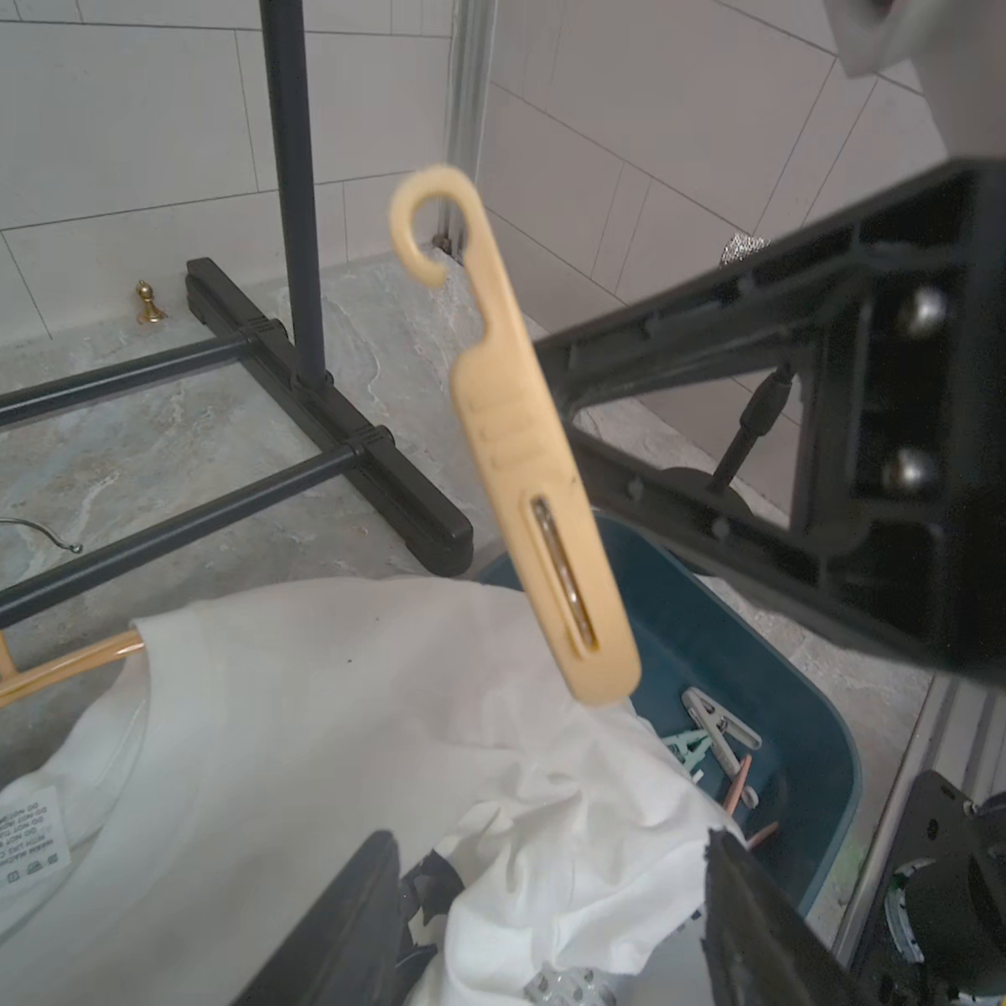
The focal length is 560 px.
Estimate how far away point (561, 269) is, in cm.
67.7
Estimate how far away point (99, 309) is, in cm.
50.3
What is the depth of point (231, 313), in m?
0.485
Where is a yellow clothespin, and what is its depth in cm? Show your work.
Location: (531, 437)
Edge pixels: (470, 453), (561, 420)
Size in pixels = √((561 - 470)² + (453 - 420)²) = 97 px
Physical size ≈ 1.4 cm
Depth = focal length · physical size / size in pixels = 560 · 1.4 / 97 = 8.1 cm
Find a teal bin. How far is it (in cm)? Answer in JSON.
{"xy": [808, 696], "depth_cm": 35.8}
